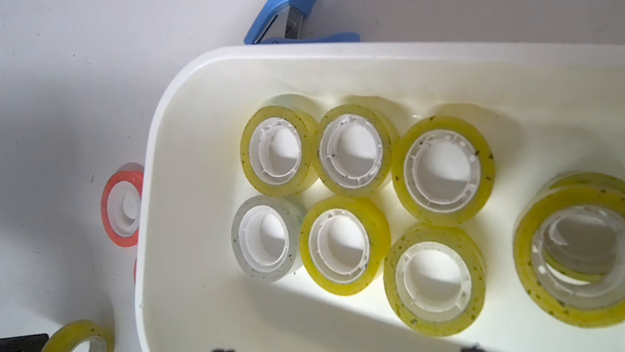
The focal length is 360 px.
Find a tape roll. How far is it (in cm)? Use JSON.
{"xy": [433, 262], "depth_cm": 18.9}
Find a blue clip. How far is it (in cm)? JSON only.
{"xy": [287, 9], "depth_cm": 20.4}
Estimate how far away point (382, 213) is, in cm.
19.9
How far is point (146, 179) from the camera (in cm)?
18.3
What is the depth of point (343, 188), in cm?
19.2
